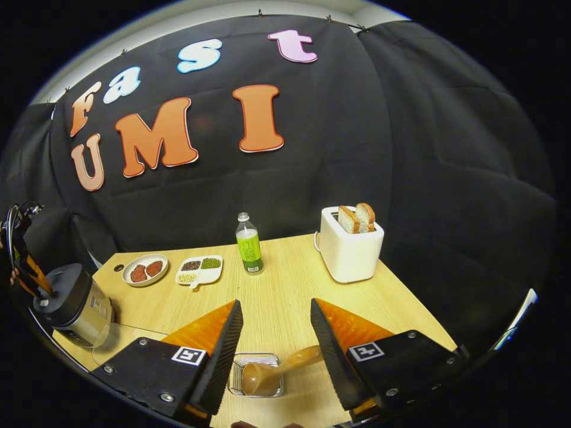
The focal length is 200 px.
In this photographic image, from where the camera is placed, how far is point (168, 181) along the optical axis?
64.1 centimetres

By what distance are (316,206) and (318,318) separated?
68.6 cm

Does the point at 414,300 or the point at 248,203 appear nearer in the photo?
the point at 414,300

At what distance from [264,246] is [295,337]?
0.44 meters

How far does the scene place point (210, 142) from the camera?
0.61m

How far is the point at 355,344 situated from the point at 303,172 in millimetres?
690

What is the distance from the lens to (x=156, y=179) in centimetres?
62.8

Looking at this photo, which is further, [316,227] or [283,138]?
[316,227]

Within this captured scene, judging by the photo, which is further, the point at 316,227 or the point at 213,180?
the point at 316,227

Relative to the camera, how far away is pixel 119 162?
55.7 centimetres

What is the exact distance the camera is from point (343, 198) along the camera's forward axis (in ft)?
2.57

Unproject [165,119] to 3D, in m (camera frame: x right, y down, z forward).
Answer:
(-0.446, -0.418, 0.532)

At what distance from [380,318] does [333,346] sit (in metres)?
0.36

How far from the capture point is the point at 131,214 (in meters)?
0.67

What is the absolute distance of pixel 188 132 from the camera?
57.7 cm

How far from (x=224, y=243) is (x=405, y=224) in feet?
2.63

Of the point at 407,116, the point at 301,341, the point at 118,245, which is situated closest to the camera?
the point at 301,341

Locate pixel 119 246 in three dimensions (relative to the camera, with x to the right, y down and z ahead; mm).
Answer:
(-897, 199, 723)

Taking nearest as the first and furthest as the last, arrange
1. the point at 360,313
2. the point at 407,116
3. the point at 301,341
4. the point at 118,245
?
the point at 301,341, the point at 360,313, the point at 407,116, the point at 118,245

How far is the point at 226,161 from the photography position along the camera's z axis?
65.2 centimetres

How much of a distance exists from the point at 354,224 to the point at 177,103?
759 millimetres

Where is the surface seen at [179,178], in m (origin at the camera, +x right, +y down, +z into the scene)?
(-0.406, -0.162, 0.645)

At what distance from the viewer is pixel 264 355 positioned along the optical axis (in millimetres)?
272
